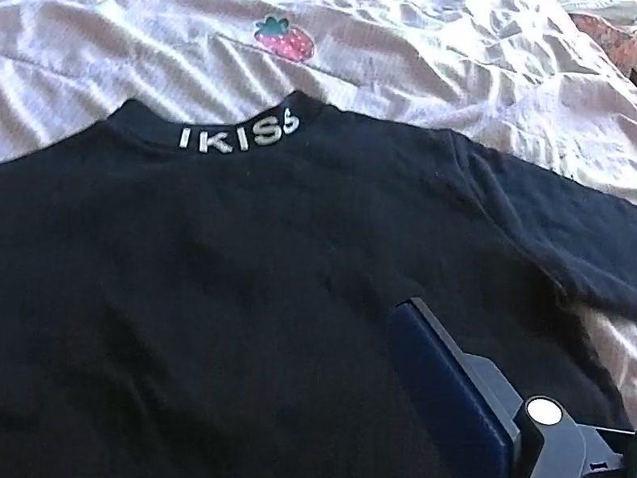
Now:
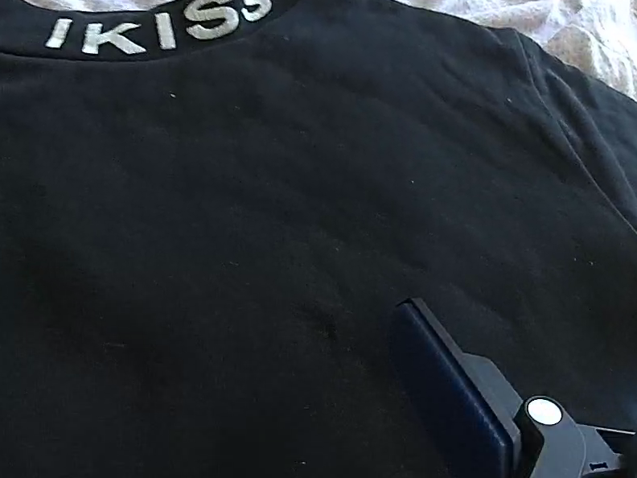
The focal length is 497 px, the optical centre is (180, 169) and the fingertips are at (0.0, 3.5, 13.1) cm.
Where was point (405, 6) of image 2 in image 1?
[378, 120]
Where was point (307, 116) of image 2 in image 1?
[316, 184]
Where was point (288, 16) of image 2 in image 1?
[308, 129]
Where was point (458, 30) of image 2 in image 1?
[409, 133]
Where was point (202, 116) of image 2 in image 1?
[263, 183]
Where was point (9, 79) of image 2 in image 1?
[161, 162]
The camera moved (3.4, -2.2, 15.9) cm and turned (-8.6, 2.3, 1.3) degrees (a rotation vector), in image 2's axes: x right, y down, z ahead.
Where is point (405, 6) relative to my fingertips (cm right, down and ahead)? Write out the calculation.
Match in image 1: (378, 120)
Lens distortion: too large to triangulate
Depth ≈ 20.7 cm
Right of the camera ≈ 10.5 cm
Down from the camera ≈ -7.7 cm
From the fingertips = (right, down, depth) - fingertips = (10.5, -7.7, 20.7) - (0.0, 3.5, 13.1) = (10.5, -11.2, 7.6) cm
Would the fingertips close on that exact spot? no
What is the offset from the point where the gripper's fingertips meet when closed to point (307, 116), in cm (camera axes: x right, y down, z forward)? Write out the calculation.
Match in image 1: (316, 184)
Lens distortion: too large to triangulate
Depth ≈ 16.8 cm
Right of the camera ≈ 4.4 cm
Down from the camera ≈ -1.9 cm
From the fingertips = (right, down, depth) - fingertips = (4.4, -1.9, 16.8) - (0.0, 3.5, 13.1) = (4.4, -5.4, 3.7) cm
Would the fingertips close on that exact spot? no
